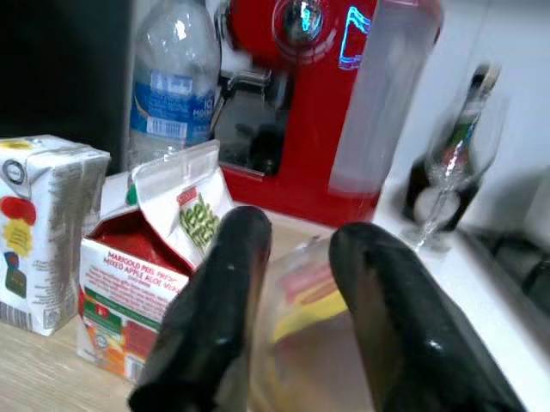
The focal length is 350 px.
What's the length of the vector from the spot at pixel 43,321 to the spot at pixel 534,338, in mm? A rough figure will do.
~354 mm
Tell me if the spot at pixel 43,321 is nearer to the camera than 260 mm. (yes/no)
yes
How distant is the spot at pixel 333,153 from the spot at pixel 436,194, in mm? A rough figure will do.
~165 mm
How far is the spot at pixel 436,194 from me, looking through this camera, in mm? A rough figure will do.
~456 mm
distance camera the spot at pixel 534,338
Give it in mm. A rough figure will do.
~285 mm
